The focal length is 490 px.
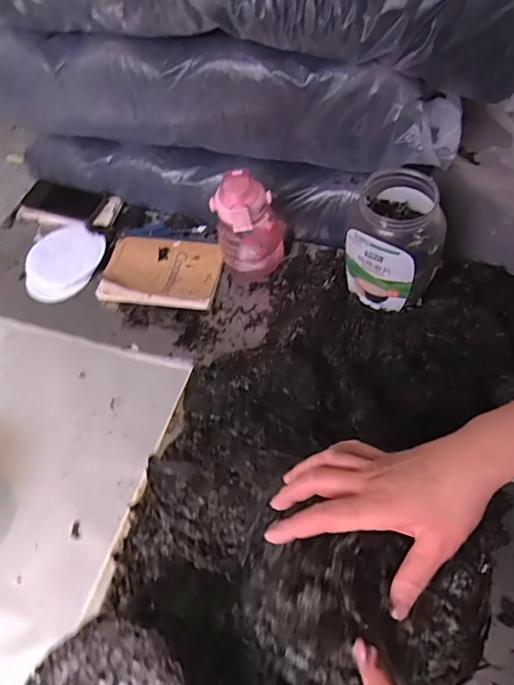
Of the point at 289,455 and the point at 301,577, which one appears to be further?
the point at 289,455

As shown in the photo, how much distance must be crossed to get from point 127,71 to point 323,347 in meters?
0.527

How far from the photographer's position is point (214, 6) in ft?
1.939

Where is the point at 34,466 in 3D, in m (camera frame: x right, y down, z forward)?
(-0.317, 0.176, 0.753)

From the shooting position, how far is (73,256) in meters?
0.932

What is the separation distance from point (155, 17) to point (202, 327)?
468mm

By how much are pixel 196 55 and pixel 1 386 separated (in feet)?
1.918

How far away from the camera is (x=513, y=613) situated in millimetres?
443

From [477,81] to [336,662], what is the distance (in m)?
0.679

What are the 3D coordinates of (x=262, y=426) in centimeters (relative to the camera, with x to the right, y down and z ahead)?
(0.9, 10.8, 65.6)

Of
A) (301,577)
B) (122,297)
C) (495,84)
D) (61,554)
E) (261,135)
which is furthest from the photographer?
(122,297)

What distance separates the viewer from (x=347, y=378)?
2.349 feet

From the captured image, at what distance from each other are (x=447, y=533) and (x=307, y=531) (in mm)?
100

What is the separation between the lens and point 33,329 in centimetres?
88.4

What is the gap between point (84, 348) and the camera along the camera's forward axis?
2.767 feet

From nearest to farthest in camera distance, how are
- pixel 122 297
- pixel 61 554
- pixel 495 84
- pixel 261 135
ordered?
1. pixel 495 84
2. pixel 61 554
3. pixel 261 135
4. pixel 122 297

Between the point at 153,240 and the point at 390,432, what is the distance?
1.820 feet

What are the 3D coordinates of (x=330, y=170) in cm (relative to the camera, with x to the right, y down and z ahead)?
(12.7, -29.5, 81.9)

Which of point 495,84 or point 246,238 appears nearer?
point 495,84

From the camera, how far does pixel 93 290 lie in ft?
2.975

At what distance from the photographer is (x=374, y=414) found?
686 mm

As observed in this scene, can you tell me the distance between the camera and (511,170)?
0.660 meters

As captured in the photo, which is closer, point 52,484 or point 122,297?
point 52,484
